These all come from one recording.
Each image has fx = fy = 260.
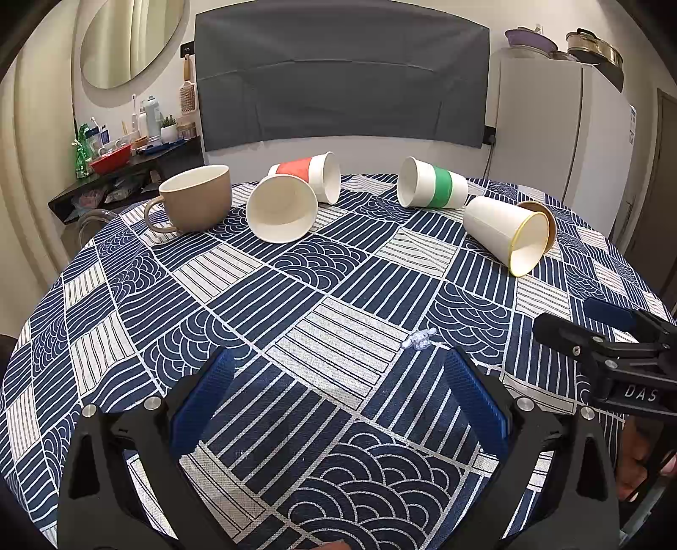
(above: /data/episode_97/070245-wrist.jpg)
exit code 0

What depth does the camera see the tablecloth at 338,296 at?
The depth is 8.4 in.

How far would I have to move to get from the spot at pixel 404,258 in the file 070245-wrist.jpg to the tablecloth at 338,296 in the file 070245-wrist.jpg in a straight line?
~3.5 in

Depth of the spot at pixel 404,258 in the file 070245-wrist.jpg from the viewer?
10.2 in.

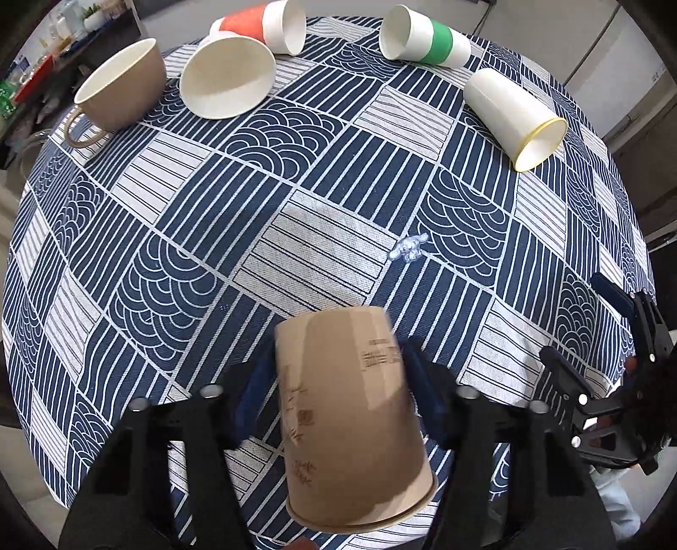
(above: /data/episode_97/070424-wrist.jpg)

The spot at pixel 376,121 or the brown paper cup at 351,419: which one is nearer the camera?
The brown paper cup at 351,419, I think.

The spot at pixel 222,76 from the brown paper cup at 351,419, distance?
Close to 9.5 in.

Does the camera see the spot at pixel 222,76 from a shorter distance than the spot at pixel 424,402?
no

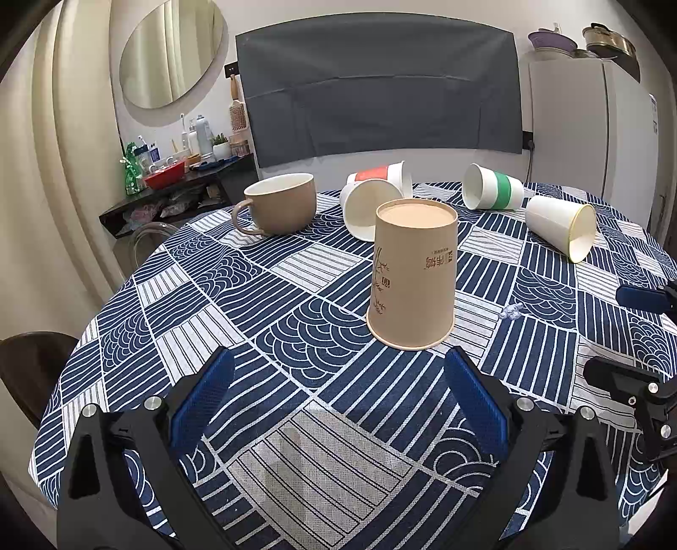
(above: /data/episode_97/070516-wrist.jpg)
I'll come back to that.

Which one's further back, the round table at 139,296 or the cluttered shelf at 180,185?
The cluttered shelf is deeper.

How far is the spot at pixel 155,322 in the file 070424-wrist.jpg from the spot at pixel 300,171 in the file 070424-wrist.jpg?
About 5.4 in apart.

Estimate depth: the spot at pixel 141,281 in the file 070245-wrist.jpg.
8.8 in or so.

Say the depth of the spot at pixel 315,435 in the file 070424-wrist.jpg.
3.3 in, roughly.

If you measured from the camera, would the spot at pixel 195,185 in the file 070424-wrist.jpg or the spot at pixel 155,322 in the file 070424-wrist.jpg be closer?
The closer one is the spot at pixel 155,322 in the file 070424-wrist.jpg.

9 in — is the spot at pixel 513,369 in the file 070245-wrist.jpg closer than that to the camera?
yes

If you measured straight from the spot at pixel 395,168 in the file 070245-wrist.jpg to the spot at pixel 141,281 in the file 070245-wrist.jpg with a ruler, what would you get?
38.7 in or so.

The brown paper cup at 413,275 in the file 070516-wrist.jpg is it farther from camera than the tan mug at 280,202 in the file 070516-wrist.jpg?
no

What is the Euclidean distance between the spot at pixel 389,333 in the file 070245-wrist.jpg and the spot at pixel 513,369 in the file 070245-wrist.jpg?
Just about 4.0 in.

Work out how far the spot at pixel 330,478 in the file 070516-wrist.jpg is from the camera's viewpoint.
It's roughly 4.1 in from the lens.

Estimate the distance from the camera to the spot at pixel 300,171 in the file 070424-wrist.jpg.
I'd estimate 6.5 in.

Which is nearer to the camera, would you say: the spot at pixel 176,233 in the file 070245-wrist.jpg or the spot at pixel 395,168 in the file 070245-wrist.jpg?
The spot at pixel 176,233 in the file 070245-wrist.jpg is the nearer one.

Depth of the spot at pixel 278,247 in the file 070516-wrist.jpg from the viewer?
Roughly 12.7 in from the viewpoint.

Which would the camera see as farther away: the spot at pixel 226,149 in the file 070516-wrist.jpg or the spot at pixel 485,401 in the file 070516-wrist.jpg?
The spot at pixel 226,149 in the file 070516-wrist.jpg lies farther out.

